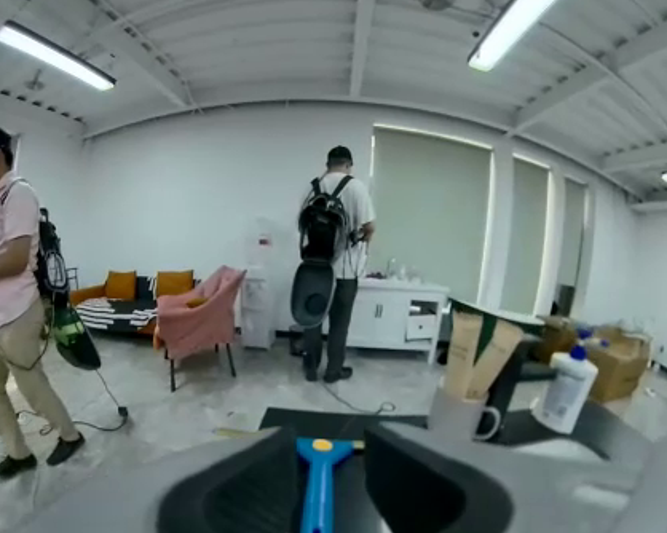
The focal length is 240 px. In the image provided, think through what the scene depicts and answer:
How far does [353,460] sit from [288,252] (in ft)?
8.325

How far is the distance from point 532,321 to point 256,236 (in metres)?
3.119

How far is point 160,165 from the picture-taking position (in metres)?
2.618

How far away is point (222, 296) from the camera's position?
5.687ft

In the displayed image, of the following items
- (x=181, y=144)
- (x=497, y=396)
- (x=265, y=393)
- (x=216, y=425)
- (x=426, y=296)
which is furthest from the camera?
(x=181, y=144)

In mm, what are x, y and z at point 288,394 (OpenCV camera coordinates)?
(-341, 956, 1616)

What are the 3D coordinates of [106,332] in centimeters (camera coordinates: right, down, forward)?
(-281.7, 70.4, 222.0)

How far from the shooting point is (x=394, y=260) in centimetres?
286.8

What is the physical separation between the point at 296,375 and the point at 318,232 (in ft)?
3.971

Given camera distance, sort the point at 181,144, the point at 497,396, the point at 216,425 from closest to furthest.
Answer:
the point at 497,396 → the point at 216,425 → the point at 181,144

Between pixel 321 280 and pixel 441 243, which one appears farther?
pixel 441 243

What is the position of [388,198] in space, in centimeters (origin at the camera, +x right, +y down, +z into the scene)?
(64.2, -80.6, 282.7)

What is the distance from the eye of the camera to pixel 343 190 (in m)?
1.707

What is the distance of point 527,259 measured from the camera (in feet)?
9.505

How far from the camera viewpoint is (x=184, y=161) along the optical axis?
2.632m

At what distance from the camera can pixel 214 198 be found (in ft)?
8.765

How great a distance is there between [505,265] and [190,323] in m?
3.461

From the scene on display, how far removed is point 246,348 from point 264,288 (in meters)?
0.686

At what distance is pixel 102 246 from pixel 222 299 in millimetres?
2581

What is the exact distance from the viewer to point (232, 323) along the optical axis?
6.220 ft

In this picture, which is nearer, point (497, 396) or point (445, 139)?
point (497, 396)

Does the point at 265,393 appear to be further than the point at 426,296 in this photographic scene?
No

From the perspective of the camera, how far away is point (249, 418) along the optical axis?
4.240 ft
